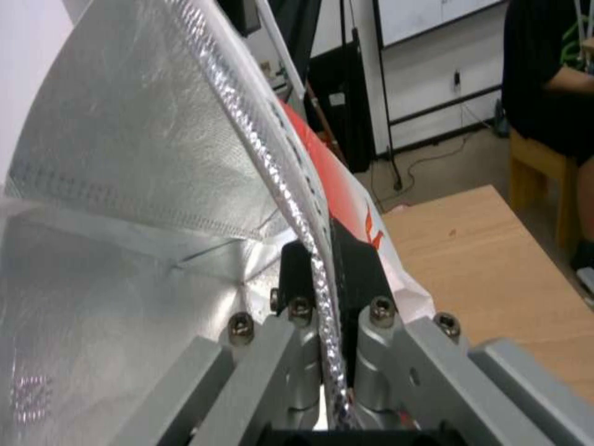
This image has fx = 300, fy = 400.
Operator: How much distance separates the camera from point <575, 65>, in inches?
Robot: Approx. 52.1 in.
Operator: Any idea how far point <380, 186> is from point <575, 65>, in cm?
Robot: Approx. 138.1 cm.
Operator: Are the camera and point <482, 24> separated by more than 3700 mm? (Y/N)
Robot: N.
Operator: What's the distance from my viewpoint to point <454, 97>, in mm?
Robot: Approx. 2661 mm.
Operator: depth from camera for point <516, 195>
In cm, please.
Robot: Approx. 181.2 cm.
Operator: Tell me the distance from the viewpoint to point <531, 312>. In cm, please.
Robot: Approx. 44.9 cm.
